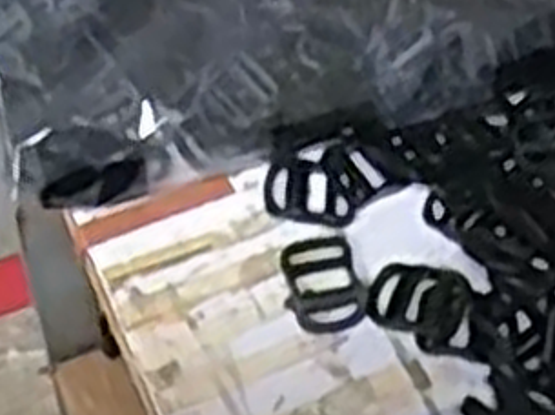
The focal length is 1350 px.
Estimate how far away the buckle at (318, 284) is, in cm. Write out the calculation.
Edge pixels: (324, 236), (324, 335)
Actual size ~ 3.7 cm
Size in the image = 335 - 236 = 99 px
Depth = focal length * actual size / size in the image = 1350 * 3.7 / 99 = 50.5 cm
